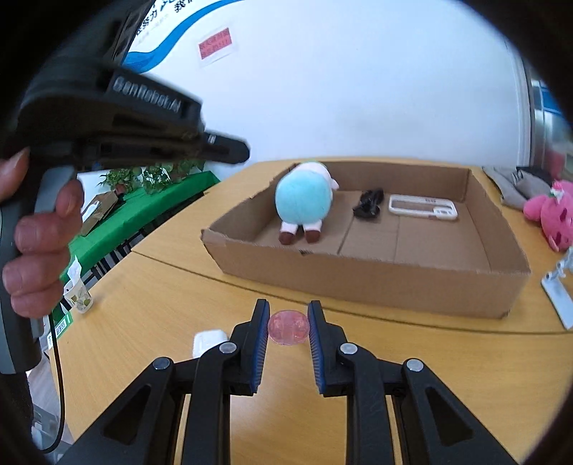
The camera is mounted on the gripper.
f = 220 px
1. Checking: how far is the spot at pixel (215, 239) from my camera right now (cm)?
29 cm
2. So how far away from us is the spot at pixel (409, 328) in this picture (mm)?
203 mm
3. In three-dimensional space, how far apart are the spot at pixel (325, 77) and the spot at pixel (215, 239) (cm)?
82 cm
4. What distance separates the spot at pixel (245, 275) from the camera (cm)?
31 cm
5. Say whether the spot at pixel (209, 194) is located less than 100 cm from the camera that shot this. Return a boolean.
true
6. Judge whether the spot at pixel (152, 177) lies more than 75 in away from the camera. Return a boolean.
false
